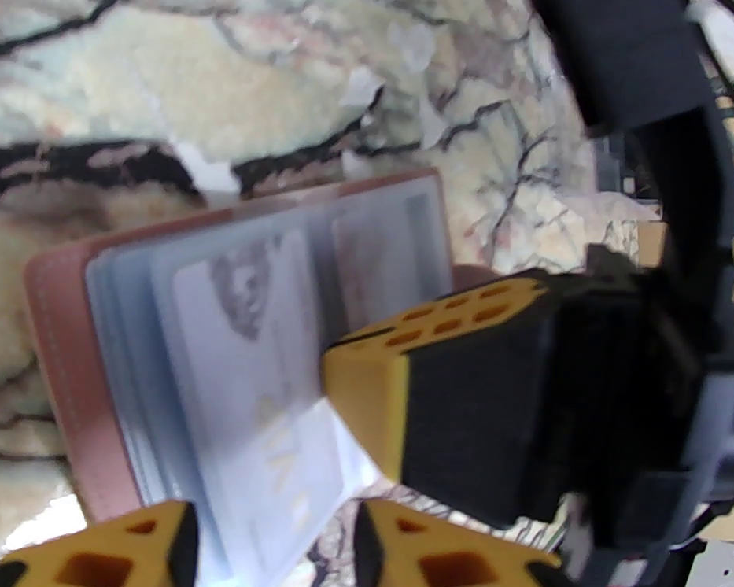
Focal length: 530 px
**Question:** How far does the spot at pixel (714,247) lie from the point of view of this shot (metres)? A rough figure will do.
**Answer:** 0.11 m

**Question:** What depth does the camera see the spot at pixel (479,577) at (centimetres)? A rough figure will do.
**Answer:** 7 cm

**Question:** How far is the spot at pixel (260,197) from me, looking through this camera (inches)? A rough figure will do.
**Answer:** 6 in

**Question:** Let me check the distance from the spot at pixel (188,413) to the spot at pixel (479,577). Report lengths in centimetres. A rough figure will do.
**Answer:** 7 cm

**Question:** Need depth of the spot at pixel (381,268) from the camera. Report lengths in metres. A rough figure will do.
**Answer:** 0.18 m

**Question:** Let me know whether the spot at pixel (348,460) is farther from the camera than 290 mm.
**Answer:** No

